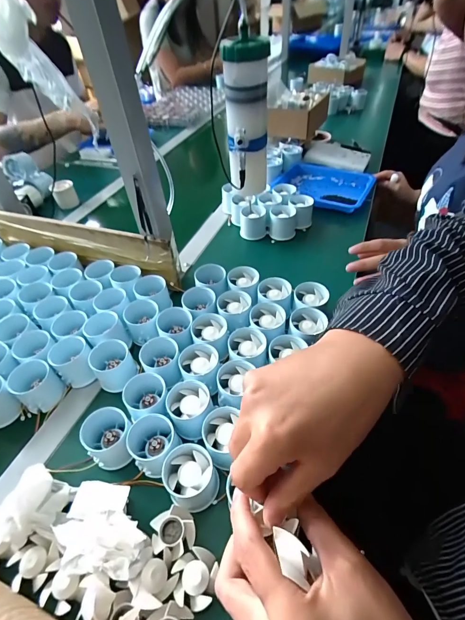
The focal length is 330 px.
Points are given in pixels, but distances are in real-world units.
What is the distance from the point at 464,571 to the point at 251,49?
67.0cm

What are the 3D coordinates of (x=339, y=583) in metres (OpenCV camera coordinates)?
(0.065, 0.167, 0.202)

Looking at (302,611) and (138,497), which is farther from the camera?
(138,497)

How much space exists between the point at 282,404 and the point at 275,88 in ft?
3.654

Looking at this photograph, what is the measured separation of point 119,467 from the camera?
1.269 ft

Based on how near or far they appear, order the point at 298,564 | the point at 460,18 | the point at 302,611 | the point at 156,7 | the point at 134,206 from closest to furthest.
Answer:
the point at 302,611
the point at 298,564
the point at 134,206
the point at 460,18
the point at 156,7

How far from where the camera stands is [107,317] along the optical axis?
50.0 cm

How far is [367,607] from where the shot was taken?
0.194 m

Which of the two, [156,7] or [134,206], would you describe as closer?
[134,206]

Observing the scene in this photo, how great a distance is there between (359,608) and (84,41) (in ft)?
1.894

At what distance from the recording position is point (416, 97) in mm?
2264

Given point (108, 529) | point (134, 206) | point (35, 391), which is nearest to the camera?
point (108, 529)

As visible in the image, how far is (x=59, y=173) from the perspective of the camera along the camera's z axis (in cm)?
112.0

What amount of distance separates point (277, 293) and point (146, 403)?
0.252m

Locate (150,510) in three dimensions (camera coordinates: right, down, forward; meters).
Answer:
(-0.088, 0.214, 0.355)

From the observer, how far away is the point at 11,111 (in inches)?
41.42

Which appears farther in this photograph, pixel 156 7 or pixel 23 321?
pixel 156 7

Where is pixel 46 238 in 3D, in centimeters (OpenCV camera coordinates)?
(-35.9, -13.8, 63.8)

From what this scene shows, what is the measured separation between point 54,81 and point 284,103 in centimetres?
68.4

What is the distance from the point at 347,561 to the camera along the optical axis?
212mm

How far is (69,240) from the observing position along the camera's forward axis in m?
0.610

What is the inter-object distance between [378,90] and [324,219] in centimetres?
151.1

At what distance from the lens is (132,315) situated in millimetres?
520
